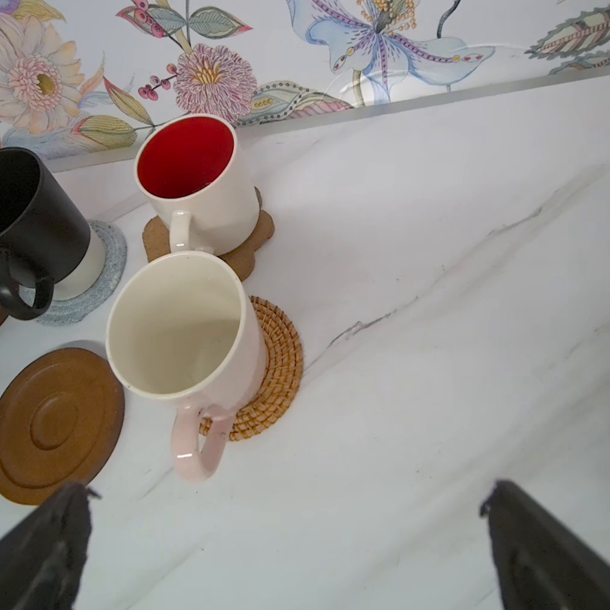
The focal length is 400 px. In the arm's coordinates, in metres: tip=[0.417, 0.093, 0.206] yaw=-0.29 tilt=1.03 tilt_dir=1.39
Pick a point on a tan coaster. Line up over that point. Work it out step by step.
Tan coaster: pixel (240, 252)
Spot straight below the gripper: (338, 533)
Gap right in the image ≈ -0.074 m
Gap up in the image ≈ 0.200 m
Image right, in the arm's axes = (cos(yaw), sin(yaw)) = (cos(-0.29), sin(-0.29)) = (0.958, -0.286)
Image up, in the arm's axes = (-sin(yaw), cos(yaw)) = (0.286, 0.958)
Move = gap right · image right + gap up · image up = -0.074 · (0.958, -0.286) + 0.200 · (0.286, 0.958) = (-0.014, 0.213) m
Target = tip + move = (0.417, 0.093) + (-0.014, 0.213) = (0.403, 0.306) m
Distance to move = √((-0.014)² + 0.213²) = 0.213 m
Lined up before moving (within 0.02 m)? 0.213 ≥ 0.02, so no
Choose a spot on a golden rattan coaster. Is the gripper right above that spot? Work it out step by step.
Golden rattan coaster: pixel (272, 400)
Spot straight below the gripper: (338, 533)
Gap right in the image ≈ -0.043 m
Gap up in the image ≈ 0.078 m
Image right, in the arm's axes = (cos(yaw), sin(yaw)) = (cos(-0.29), sin(-0.29)) = (0.958, -0.286)
Image up, in the arm's axes = (-sin(yaw), cos(yaw)) = (0.286, 0.958)
Move = gap right · image right + gap up · image up = -0.043 · (0.958, -0.286) + 0.078 · (0.286, 0.958) = (-0.019, 0.087) m
Target = tip + move = (0.417, 0.093) + (-0.019, 0.087) = (0.398, 0.180) m
Distance to move = √((-0.019)² + 0.087²) = 0.089 m
Lined up (within 0.02 m)? 0.089 ≥ 0.02, so no
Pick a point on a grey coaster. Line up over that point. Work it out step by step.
Grey coaster: pixel (72, 310)
Spot straight below the gripper: (338, 533)
Gap right in the image ≈ -0.229 m
Gap up in the image ≈ 0.160 m
Image right, in the arm's axes = (cos(yaw), sin(yaw)) = (cos(-0.29), sin(-0.29)) = (0.958, -0.286)
Image up, in the arm's axes = (-sin(yaw), cos(yaw)) = (0.286, 0.958)
Move = gap right · image right + gap up · image up = -0.229 · (0.958, -0.286) + 0.160 · (0.286, 0.958) = (-0.174, 0.219) m
Target = tip + move = (0.417, 0.093) + (-0.174, 0.219) = (0.243, 0.312) m
Distance to move = √((-0.174)² + 0.219²) = 0.280 m
Lined up before moving (within 0.02 m)? 0.280 ≥ 0.02, so no
